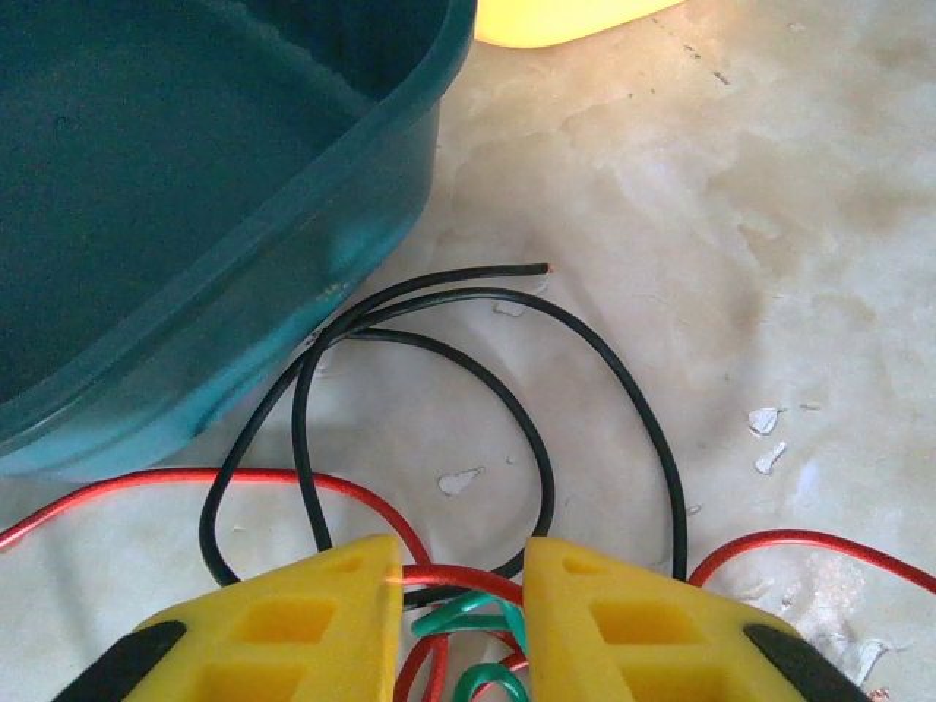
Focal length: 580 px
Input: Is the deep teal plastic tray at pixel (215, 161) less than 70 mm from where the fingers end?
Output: No
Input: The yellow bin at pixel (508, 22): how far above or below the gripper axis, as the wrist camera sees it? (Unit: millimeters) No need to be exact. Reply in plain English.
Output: Estimate: 87 mm up.
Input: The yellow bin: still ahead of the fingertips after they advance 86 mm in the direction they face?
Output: Yes
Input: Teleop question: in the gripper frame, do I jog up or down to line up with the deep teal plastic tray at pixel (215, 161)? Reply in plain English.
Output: It's up.
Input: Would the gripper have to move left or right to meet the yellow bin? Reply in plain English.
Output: Pretty sure it's right.
